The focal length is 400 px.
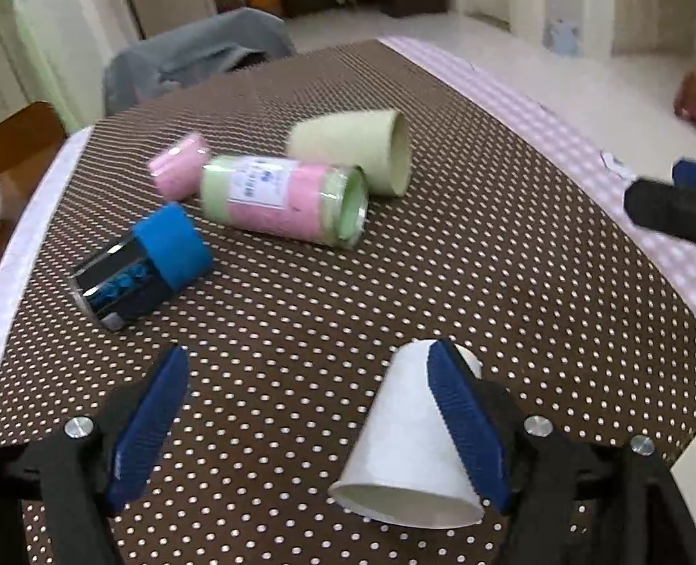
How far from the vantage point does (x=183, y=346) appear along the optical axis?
11.18 inches

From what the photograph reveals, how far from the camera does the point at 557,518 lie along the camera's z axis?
5.3 cm

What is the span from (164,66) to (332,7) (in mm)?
4036

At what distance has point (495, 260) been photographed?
0.996 feet

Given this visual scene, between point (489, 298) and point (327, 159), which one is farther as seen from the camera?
point (327, 159)

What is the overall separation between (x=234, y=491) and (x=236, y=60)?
36.17 inches

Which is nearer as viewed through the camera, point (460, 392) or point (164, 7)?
point (460, 392)

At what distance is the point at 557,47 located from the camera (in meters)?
2.389

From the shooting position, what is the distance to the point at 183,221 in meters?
0.284

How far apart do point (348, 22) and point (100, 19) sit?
8.343ft

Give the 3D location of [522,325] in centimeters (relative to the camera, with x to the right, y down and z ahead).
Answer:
(12.4, 3.2, 26.3)

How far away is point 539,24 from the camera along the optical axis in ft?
7.837

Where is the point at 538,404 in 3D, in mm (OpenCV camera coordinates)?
(122, 79, 224)

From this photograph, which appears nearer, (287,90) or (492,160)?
(492,160)

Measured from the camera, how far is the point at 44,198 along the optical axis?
0.468m

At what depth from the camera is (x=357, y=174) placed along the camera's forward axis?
31.6 centimetres

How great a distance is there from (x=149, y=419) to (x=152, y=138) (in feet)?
1.882

